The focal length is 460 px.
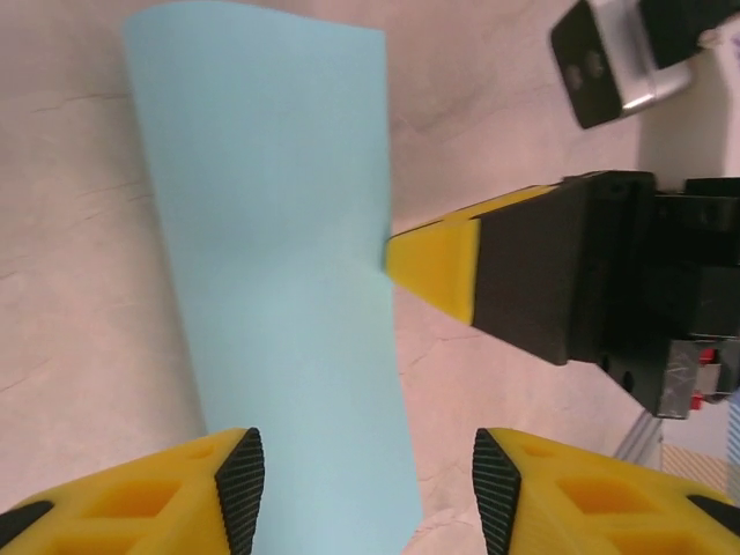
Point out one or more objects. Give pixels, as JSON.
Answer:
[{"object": "sheet", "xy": [278, 289]}]

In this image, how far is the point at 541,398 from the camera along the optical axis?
14.33 inches

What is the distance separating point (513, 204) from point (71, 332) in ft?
0.459

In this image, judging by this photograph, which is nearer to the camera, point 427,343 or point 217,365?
point 217,365

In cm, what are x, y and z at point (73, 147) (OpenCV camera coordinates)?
(-8.6, -3.9, 13.4)

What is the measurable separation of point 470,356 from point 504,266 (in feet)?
0.521

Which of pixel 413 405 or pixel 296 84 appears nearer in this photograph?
pixel 296 84

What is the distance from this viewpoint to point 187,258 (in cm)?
14.6

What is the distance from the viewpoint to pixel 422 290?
6.15 inches

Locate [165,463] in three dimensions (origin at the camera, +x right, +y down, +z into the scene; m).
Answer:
(-0.032, 0.030, 0.073)

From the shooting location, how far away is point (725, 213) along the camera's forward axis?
115mm

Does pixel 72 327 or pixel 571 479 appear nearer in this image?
pixel 571 479

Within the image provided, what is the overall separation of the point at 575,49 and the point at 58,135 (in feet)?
0.560

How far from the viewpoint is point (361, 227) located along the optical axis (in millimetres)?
172

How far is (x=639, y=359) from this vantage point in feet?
0.433

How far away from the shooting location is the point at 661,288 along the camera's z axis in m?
0.127

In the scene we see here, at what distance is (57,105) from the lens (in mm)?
130

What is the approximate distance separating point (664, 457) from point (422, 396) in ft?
1.990
